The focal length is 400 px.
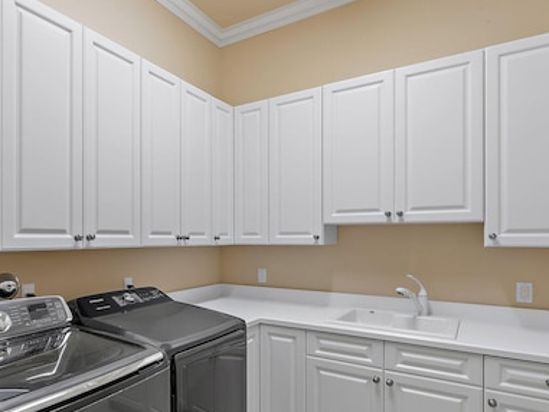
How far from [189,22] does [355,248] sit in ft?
7.04

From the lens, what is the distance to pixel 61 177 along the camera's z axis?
5.34 ft

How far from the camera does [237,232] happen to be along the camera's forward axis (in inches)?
119

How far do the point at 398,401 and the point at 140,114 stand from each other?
204cm

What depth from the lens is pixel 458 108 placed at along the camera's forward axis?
97.0 inches

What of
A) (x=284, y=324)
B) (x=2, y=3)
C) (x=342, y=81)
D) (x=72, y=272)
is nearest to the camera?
(x=2, y=3)

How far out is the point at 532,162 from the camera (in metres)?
2.28

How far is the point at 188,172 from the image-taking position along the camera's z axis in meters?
2.54

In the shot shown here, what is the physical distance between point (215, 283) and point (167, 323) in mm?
1516

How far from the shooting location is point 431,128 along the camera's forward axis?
2513mm

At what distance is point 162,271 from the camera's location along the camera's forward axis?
2.70 metres

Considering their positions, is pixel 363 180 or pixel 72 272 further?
pixel 363 180

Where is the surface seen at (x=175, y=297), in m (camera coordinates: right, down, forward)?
(-0.73, 0.67, 2.79)

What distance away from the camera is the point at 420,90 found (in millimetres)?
2556

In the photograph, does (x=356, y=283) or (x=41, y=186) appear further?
(x=356, y=283)

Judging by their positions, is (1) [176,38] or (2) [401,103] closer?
(2) [401,103]

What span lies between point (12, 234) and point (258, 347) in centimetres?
161

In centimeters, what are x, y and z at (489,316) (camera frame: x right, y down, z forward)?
(123, 66, 256)

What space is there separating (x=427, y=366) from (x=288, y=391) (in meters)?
0.80

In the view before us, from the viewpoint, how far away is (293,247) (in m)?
3.18

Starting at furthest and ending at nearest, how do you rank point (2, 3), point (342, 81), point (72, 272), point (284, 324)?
point (342, 81) > point (284, 324) > point (72, 272) > point (2, 3)

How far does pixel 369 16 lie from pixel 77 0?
1937 millimetres

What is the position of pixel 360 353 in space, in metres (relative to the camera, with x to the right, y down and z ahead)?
(0.46, 0.82, 2.24)
